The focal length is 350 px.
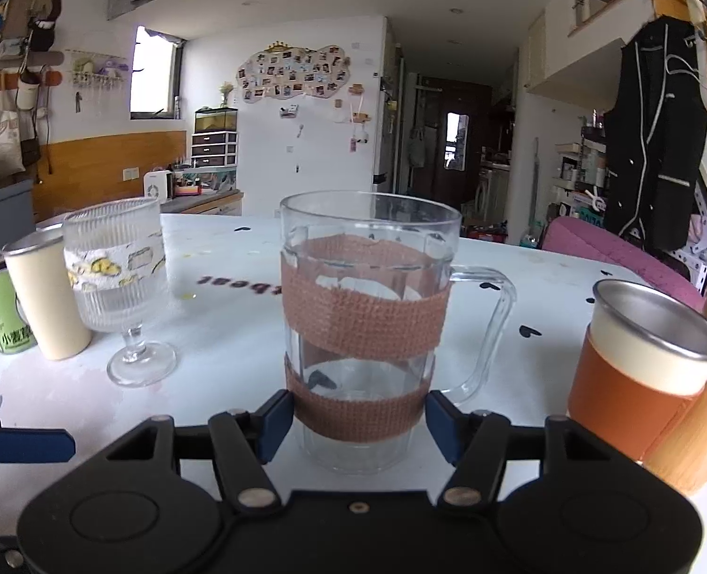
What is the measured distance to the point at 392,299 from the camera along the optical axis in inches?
4.37

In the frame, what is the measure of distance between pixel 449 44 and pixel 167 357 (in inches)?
126.89

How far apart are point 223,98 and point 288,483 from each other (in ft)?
9.65

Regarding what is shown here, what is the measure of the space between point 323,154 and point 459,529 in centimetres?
265.0

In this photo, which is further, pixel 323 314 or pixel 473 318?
pixel 473 318

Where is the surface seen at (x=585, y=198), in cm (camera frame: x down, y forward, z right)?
(-36.7, 113.8, 91.0)

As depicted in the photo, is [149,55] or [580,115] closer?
[580,115]

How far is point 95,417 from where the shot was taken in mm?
173

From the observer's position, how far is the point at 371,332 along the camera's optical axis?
0.12 metres

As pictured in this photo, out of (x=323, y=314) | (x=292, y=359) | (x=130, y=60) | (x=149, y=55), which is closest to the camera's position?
(x=323, y=314)

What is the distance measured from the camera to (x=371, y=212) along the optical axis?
14.4 centimetres

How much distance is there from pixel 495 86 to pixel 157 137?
3.72 meters

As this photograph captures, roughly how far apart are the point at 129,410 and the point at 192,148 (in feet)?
9.15

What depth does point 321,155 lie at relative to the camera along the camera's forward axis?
248.2cm

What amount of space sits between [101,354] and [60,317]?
49 millimetres

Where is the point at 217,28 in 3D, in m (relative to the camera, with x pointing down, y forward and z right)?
(-2.096, 2.102, -1.097)

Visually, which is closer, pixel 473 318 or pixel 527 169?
pixel 473 318

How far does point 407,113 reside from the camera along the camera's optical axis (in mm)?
3764

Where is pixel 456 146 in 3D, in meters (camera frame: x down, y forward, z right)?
(-1.797, 4.081, 1.284)

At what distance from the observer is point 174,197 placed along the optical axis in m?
2.30

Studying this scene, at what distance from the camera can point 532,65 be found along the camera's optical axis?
1.74 meters

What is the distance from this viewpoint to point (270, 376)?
23.6 cm

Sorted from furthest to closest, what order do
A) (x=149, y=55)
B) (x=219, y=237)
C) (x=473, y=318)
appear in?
1. (x=149, y=55)
2. (x=219, y=237)
3. (x=473, y=318)
